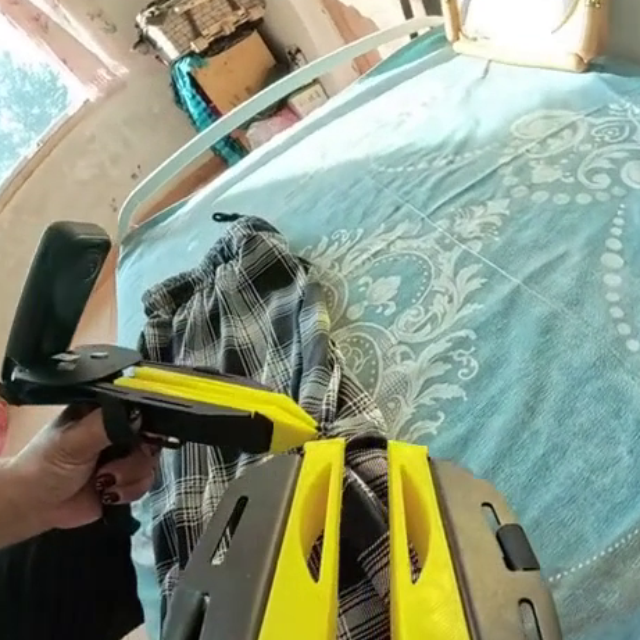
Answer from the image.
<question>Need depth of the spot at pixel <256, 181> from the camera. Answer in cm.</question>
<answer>71 centimeters</answer>
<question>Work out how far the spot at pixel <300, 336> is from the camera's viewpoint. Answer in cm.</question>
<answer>32 centimeters</answer>
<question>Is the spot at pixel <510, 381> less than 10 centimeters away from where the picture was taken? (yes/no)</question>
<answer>No</answer>
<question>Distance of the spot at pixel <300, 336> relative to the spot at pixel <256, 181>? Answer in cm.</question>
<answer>48 centimeters</answer>
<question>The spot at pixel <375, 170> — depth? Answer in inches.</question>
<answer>20 inches</answer>
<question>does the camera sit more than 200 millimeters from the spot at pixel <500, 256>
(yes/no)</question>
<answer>Yes</answer>
